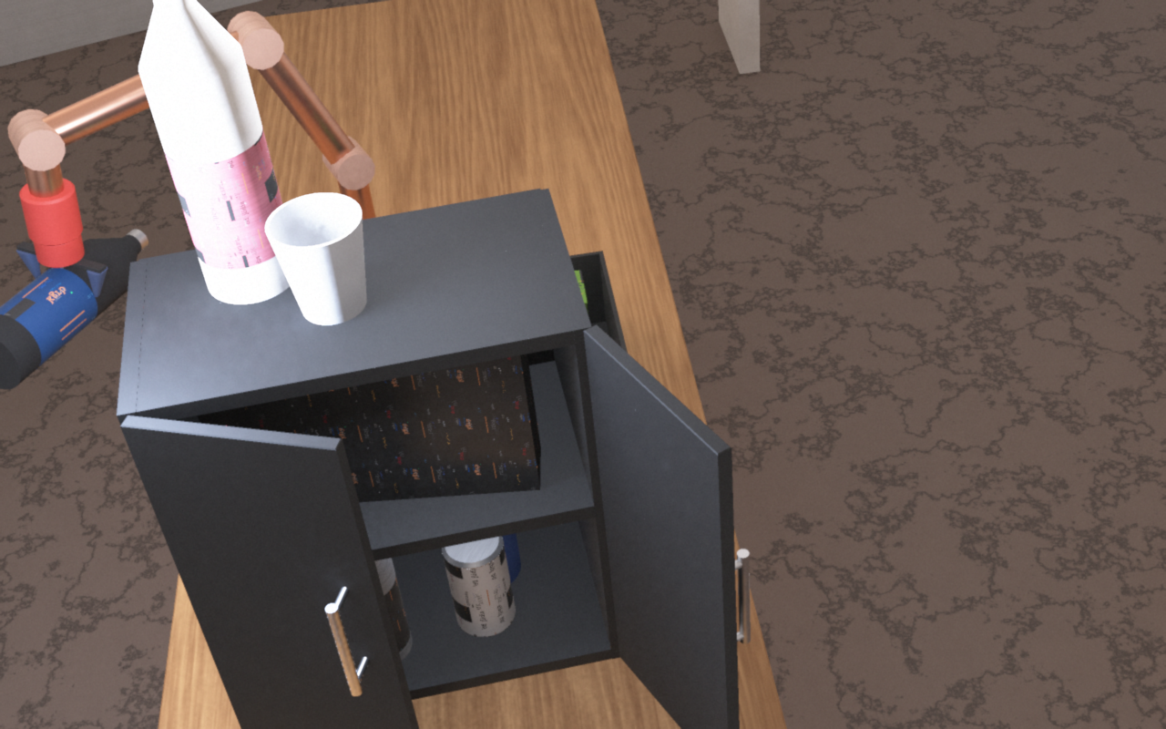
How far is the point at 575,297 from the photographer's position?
4.358ft

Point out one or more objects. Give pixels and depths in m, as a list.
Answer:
- cup (325, 267): 1.277 m
- bottle (61, 306): 1.876 m

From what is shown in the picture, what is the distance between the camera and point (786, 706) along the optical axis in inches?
91.27

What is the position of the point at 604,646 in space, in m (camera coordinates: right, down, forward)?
(0.023, 0.307, 1.587)

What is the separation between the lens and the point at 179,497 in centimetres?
129.5

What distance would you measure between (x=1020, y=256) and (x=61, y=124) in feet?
6.843

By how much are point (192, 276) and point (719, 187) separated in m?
2.180

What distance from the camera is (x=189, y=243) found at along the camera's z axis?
3.456 metres

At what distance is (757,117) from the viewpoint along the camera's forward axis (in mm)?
3666

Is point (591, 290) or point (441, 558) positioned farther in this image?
point (591, 290)

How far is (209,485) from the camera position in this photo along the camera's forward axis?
1273 millimetres

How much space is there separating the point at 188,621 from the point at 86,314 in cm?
46.9

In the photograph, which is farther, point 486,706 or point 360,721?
point 486,706

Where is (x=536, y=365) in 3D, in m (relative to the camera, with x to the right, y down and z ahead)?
(-0.052, 0.002, 1.608)

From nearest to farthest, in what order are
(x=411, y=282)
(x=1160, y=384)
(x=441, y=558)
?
(x=411, y=282)
(x=441, y=558)
(x=1160, y=384)

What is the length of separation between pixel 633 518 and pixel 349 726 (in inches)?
14.72

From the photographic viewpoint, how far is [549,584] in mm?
1661

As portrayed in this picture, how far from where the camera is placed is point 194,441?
48.76 inches
